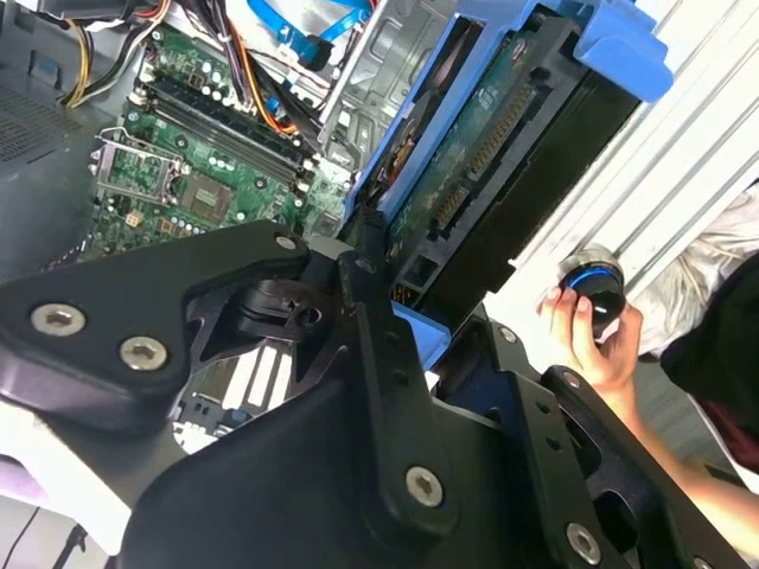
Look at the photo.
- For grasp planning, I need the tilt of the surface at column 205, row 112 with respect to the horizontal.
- About 5 degrees.
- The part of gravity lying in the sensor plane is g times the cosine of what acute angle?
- About 57 degrees.
